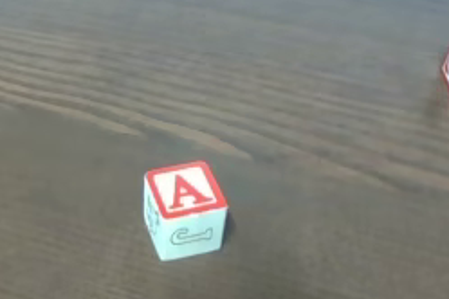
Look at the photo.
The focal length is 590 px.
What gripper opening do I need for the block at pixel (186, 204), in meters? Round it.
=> 0.04 m, roughly.
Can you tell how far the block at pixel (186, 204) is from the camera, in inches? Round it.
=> Its depth is about 10 in.
